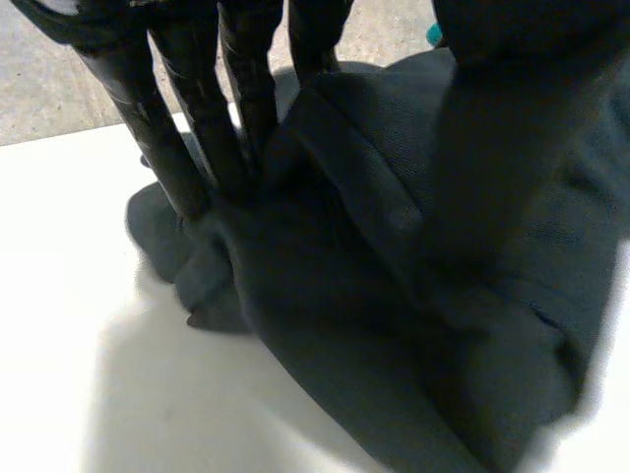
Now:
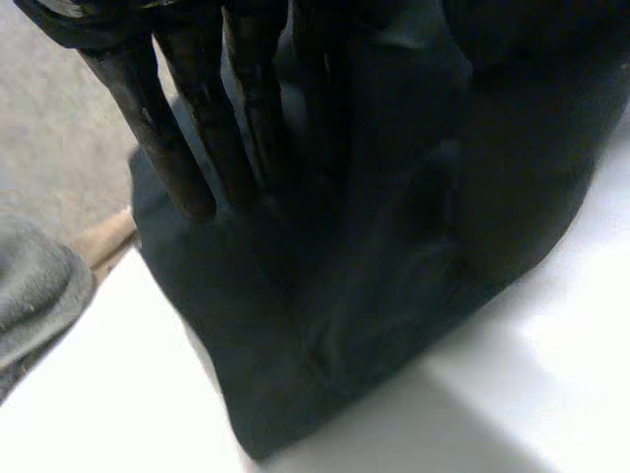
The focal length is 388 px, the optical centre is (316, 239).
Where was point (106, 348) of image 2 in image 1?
out of view
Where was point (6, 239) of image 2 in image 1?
out of view
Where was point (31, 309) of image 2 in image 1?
out of view
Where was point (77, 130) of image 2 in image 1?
out of view
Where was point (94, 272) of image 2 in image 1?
out of view
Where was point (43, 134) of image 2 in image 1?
out of view
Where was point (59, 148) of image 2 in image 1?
out of view
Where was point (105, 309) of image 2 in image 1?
out of view
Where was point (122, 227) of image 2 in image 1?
out of view
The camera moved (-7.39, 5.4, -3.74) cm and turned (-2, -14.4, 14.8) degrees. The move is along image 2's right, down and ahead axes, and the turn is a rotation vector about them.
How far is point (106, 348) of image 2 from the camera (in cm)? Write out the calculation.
Match in image 1: out of view, so can't triangulate
Depth ≈ 24.1 cm
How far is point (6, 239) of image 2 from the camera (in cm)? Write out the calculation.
Match in image 1: out of view, so can't triangulate
Depth ≈ 31.9 cm
